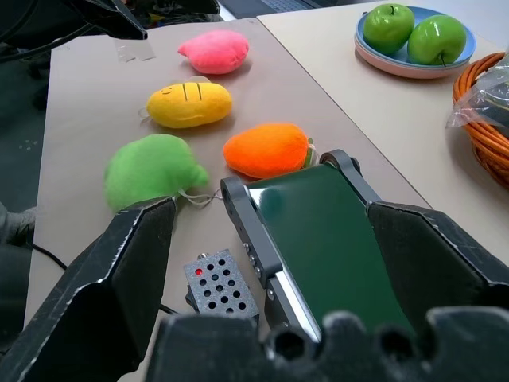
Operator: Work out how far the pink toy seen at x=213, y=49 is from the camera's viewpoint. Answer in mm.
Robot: 455
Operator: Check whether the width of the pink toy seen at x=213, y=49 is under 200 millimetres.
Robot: yes
